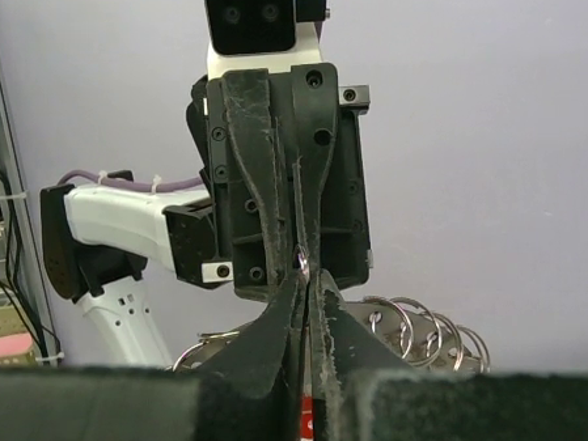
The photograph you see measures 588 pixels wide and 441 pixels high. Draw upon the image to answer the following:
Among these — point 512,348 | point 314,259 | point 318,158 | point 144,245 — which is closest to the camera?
point 314,259

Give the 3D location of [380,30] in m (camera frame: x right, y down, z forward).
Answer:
(0.125, -0.275, 0.734)

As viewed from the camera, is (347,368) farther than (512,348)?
No

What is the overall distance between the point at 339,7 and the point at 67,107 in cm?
41.2

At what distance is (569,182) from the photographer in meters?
0.82

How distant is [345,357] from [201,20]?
2.332 ft

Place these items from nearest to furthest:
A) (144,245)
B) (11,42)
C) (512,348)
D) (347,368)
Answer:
1. (347,368)
2. (144,245)
3. (11,42)
4. (512,348)

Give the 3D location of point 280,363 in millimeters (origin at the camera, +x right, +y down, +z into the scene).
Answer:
(-2, 23, 82)

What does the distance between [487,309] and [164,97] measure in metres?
0.63

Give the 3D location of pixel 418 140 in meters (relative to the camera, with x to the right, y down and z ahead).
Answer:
(0.192, -0.123, 0.785)

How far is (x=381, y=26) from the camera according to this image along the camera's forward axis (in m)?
0.73

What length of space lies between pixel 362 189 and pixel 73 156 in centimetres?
62.8

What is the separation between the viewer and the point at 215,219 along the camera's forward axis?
0.24 metres

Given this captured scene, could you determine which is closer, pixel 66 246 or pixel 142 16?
pixel 66 246

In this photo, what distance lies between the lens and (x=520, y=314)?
888 mm

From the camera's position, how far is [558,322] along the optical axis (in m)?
0.90

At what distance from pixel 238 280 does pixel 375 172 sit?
1.966ft

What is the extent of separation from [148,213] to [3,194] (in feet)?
1.48

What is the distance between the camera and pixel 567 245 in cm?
85.6

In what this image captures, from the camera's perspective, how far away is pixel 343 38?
73.4 cm

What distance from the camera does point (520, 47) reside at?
755 mm

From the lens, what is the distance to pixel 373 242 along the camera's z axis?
82.8 cm

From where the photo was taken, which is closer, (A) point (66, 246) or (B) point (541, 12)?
(A) point (66, 246)
